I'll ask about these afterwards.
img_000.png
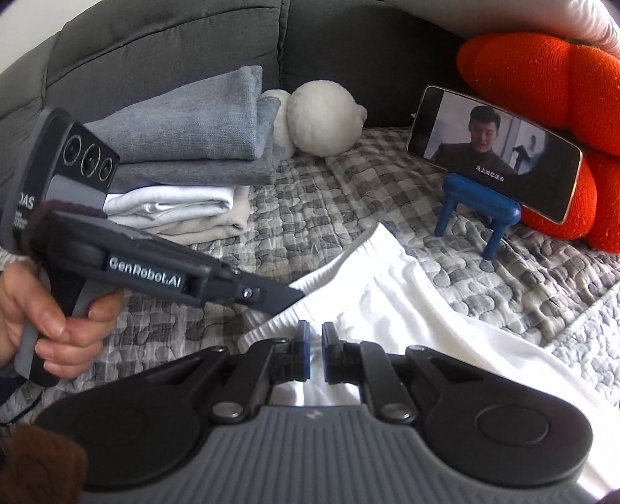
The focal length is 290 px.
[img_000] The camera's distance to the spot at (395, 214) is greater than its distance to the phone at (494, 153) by 8.0 centimeters.
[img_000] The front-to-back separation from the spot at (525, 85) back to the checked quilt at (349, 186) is 14.1 centimeters.
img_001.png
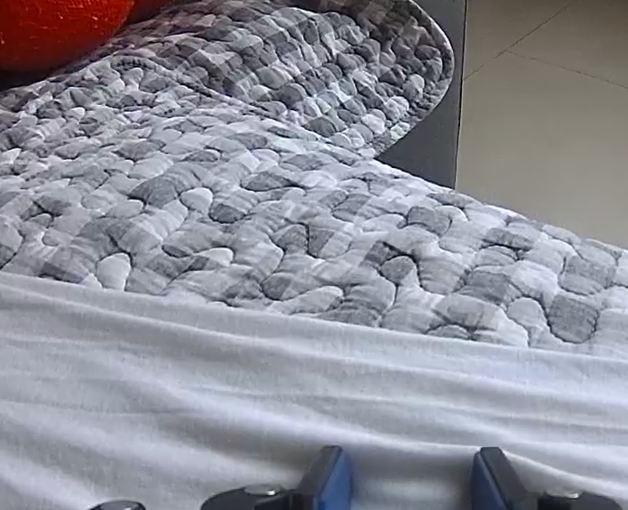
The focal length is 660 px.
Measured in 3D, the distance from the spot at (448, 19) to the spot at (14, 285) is 50.9 centimeters.
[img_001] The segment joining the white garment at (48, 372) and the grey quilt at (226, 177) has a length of 12.0 centimeters.
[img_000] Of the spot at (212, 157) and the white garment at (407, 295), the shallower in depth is the white garment at (407, 295).
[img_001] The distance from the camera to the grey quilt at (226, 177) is 28.2 centimeters.
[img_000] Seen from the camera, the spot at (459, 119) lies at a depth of 21.4 centimeters.
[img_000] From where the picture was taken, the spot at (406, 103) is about 44.7 centimeters away.
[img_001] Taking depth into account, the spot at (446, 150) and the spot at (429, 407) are 56.9 centimeters apart.
